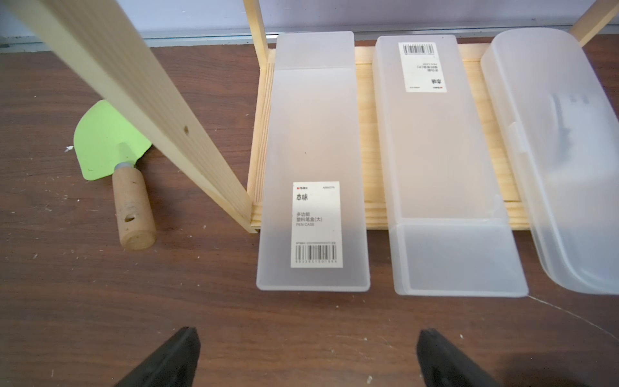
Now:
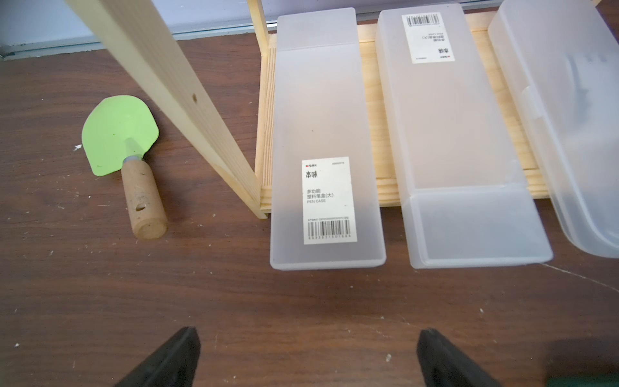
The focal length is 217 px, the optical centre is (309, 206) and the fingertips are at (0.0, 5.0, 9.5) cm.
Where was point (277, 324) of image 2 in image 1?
[261, 341]
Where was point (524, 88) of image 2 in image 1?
[511, 123]
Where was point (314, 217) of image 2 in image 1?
[302, 240]
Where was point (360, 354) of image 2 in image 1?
[342, 375]
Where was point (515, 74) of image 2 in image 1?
[504, 108]
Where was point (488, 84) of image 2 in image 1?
[477, 116]
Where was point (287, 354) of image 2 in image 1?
[270, 372]
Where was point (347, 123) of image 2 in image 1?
[339, 147]
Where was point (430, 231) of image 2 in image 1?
[414, 260]
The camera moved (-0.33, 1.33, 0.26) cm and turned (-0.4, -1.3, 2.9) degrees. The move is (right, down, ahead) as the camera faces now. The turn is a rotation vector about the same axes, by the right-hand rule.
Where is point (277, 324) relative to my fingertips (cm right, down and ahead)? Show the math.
In image 1: (261, 341)
Lens distortion: small
With the camera's turn undone = (261, 341) rotated by (0.4, 1.3, -2.9) degrees = (273, 340)
Shift in y = 340 - 324 = 16 px
Pixels from centre = 340 - 206 = 134 px
Depth = (focal length * move down - pixels from centre * move ahead) / shift = (217 * 1.33 - 134 * 0.26) / 16 = (288.61 - 34.84) / 16 = 253.77 / 16 = 15.9 cm
Right of the camera ≈ -2.4 cm
Down from the camera ≈ 8.1 cm
Offset = (right, down, depth) - fingertips = (-2.4, 8.1, 15.9) - (0.0, 5.0, 9.5) = (-2.4, 3.1, 6.4) cm
Would closing now pinch that exact spot? no
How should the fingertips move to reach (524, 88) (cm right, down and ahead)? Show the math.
In image 1: (511, 123)
Lens distortion: small, but non-square pixels can throw off triangulation
Depth ≈ 17.5 cm
Right of the camera ≈ 17.3 cm
Down from the camera ≈ -8.9 cm
Offset = (right, down, depth) - fingertips = (17.3, -8.9, 17.5) - (0.0, 5.0, 9.5) = (17.3, -13.9, 8.0) cm
Would closing now pinch that exact spot? no
